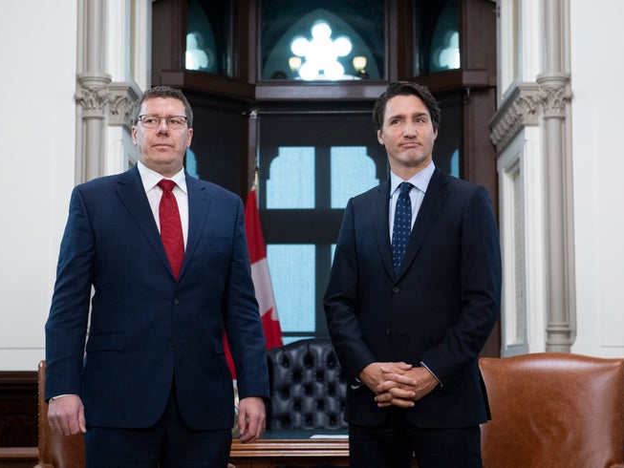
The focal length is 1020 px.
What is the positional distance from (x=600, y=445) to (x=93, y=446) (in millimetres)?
1820

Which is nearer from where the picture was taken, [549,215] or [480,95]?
[549,215]

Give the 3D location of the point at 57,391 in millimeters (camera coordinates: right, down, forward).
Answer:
(-624, 386, 2492)

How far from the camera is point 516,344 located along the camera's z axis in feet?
19.5

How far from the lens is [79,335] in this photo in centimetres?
258

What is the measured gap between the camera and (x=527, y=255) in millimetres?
5559

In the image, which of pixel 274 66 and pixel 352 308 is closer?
pixel 352 308

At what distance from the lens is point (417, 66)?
6.98 m

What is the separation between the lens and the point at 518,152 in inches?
229

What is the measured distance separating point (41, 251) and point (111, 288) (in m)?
2.83

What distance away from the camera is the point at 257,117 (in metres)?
7.05

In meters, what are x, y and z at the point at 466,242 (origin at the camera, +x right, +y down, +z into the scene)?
(0.42, 0.02, 2.78)

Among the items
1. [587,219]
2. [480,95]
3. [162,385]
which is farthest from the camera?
[480,95]

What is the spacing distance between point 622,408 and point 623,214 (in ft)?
6.86

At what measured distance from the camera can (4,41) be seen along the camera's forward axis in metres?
5.44

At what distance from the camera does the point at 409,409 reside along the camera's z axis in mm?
2645

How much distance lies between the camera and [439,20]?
22.7ft

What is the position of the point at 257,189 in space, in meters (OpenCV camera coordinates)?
(-0.37, -0.31, 6.98)

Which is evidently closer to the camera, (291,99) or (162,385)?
(162,385)

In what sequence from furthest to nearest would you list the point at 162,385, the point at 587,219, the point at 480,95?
the point at 480,95 → the point at 587,219 → the point at 162,385

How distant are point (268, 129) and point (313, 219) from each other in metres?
0.71

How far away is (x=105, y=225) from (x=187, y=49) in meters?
4.37

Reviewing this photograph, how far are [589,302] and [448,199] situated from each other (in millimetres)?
2748
